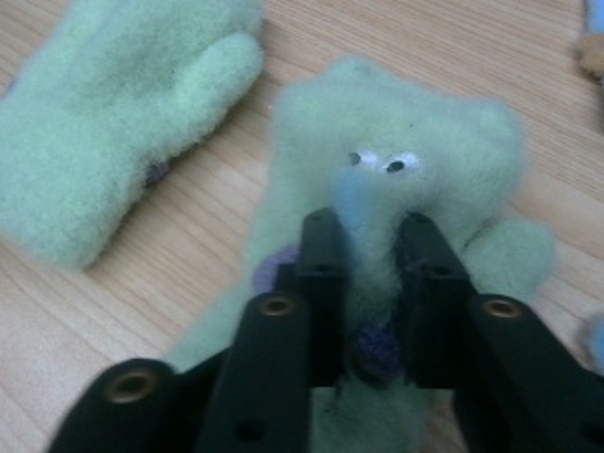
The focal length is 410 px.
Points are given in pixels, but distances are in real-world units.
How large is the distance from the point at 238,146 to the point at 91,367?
77 millimetres

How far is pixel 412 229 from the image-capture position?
8.3 centimetres

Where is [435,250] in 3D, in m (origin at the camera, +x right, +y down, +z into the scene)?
(0.025, 0.004, 0.076)

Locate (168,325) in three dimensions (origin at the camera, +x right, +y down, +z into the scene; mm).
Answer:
(-36, 27, 113)

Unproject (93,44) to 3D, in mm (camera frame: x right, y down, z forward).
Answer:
(-60, -53, 121)

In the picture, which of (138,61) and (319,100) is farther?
(138,61)

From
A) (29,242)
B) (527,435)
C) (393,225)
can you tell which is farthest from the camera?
(29,242)

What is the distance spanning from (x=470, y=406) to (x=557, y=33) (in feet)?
0.50

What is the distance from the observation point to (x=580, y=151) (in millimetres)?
129

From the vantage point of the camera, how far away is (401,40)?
0.15 meters

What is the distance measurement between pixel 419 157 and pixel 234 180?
0.211 ft

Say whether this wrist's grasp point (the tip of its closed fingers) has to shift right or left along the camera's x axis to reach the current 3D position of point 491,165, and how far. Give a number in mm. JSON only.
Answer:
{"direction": "right", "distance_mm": 26}

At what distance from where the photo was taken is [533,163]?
128 millimetres

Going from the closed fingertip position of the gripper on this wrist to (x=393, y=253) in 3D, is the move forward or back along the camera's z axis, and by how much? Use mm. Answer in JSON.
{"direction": "back", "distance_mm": 26}

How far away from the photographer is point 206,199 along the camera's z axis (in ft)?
0.42

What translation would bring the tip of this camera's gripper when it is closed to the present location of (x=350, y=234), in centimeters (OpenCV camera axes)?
(-0.5, -0.5, -2.6)

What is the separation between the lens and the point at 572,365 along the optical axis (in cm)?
5.4

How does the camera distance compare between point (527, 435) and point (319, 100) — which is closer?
point (527, 435)

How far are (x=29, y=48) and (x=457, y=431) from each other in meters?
0.19

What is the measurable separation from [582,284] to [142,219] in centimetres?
13.0

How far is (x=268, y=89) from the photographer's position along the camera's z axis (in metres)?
0.15

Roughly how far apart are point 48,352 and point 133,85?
7.7 cm

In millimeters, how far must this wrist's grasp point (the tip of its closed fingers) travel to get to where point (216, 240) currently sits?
42

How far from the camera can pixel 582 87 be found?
140mm

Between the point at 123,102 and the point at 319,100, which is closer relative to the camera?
the point at 319,100

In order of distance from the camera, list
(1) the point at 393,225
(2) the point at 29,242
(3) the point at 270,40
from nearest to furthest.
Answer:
(1) the point at 393,225 → (2) the point at 29,242 → (3) the point at 270,40

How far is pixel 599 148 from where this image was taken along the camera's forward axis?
129 mm
